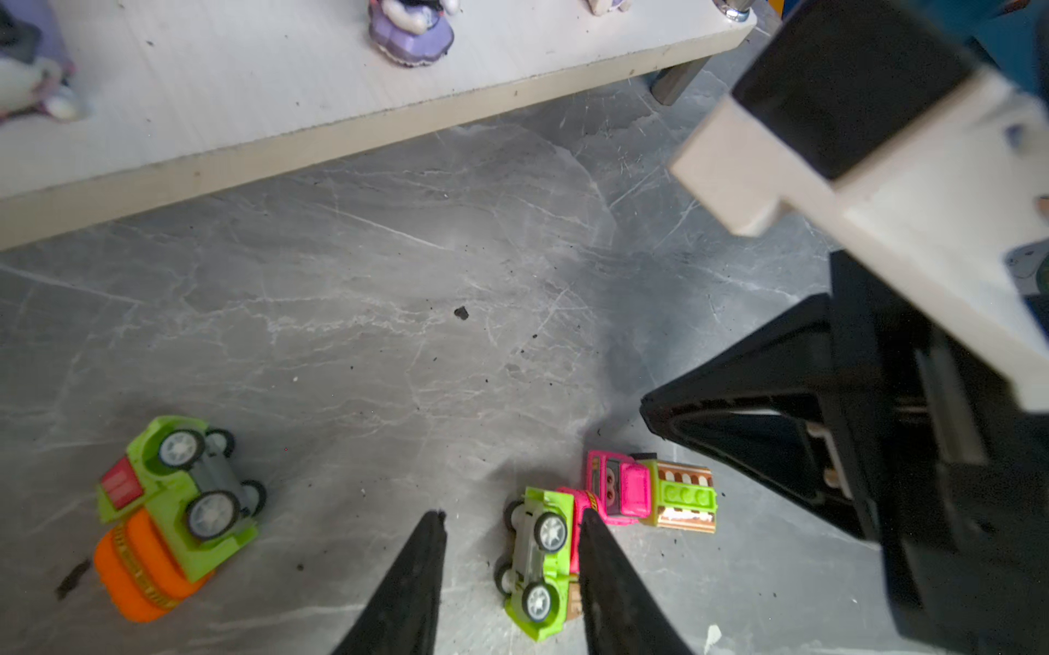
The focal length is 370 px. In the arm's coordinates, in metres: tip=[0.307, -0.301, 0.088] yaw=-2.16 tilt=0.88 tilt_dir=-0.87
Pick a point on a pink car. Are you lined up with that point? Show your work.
Pink car: pixel (617, 478)
Spot straight below the gripper: (453, 507)
Gap right in the picture ≈ 0.068 m
Gap up in the picture ≈ 0.010 m
Picture right, in the arm's axes = (cos(yaw), sin(yaw)) = (cos(-2.16), sin(-2.16)) = (-0.556, -0.831)
Picture up, in the arm's axes = (-sin(yaw), cos(yaw)) = (0.831, -0.556)
Move = gap right * picture right + gap up * picture up = 0.068 * (-0.556, -0.831) + 0.010 * (0.831, -0.556) = (-0.029, -0.062) m
New position = tip + move = (0.307, -0.301) + (-0.029, -0.062) = (0.278, -0.363) m
Distance to move = sqrt((-0.029)^2 + (-0.062)^2) = 0.068 m
Lined up (within 0.02 m)? 0.068 >= 0.02, so no
